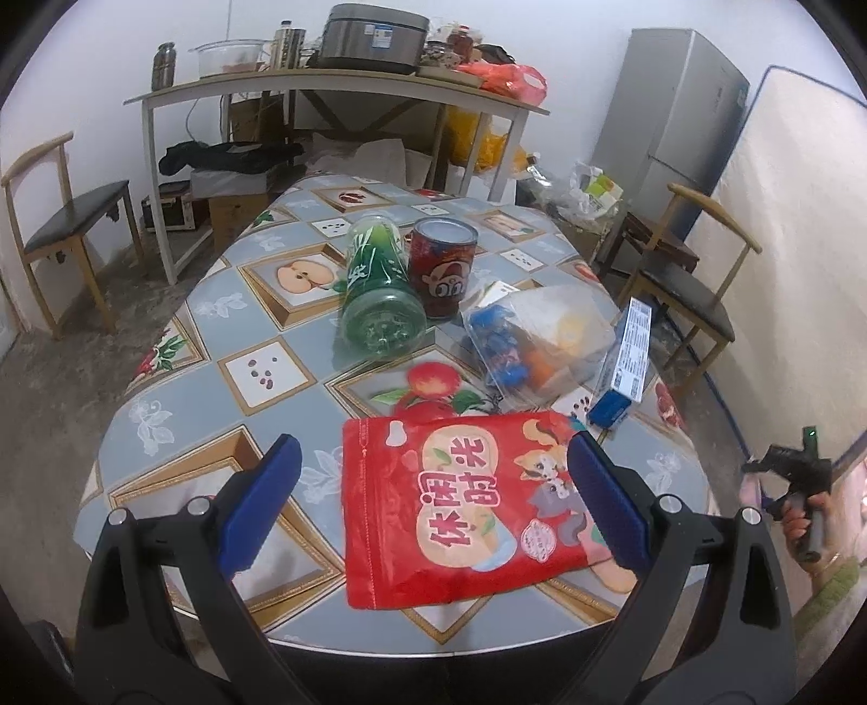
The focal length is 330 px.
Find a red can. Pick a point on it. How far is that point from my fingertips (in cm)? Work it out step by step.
Where the fingertips would meet: pixel (434, 432), depth: about 13.1 cm
Red can: pixel (444, 243), depth: about 29.2 cm
Ahead = object depth - fingertip depth = 29.2 - 13.1 = 16.1 cm
Right of the fingertips: about 0.8 cm
Down from the fingertips: about -12.7 cm
Distance = sqrt(ahead^2 + right^2 + down^2) = sqrt(16.1^2 + 0.8^2 + (-12.7)^2) = 20.5 cm
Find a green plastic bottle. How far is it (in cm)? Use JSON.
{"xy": [383, 321], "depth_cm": 26.7}
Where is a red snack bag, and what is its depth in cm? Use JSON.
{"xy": [461, 507], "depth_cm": 19.6}
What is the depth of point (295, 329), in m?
0.299
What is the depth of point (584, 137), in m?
1.743
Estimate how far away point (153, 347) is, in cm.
24.1
